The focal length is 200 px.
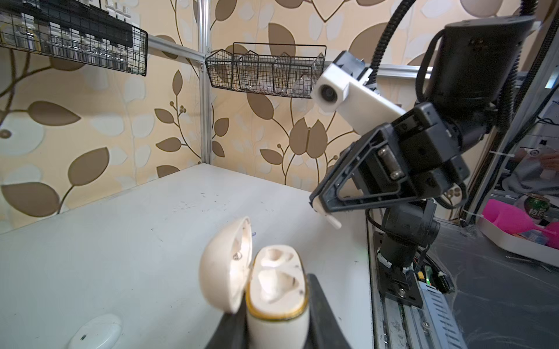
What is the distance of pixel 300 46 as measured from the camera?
2.197ft

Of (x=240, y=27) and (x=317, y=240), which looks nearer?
(x=317, y=240)

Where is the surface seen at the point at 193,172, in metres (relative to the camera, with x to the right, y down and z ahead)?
(-0.345, -0.007, 0.787)

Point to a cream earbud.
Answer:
[331, 219]

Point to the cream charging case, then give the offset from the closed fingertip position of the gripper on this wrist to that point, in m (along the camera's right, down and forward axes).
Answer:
(277, 281), offset (0.000, -0.013, -0.020)

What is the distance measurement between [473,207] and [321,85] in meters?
0.698

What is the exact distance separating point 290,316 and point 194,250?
40.7 centimetres

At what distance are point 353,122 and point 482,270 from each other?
0.511m

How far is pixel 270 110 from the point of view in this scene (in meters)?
0.783

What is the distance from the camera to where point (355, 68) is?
19.3 centimetres

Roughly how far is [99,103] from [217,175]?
0.392 m

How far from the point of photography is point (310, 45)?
2.153ft

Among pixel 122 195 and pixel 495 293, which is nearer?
pixel 495 293

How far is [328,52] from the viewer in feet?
2.117

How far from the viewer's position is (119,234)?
0.429 meters

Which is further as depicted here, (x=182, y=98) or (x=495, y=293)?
(x=182, y=98)

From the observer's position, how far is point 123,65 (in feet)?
1.368

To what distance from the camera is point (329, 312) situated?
0.070 meters

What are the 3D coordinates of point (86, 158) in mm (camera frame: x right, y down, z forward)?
(-516, -39, 519)
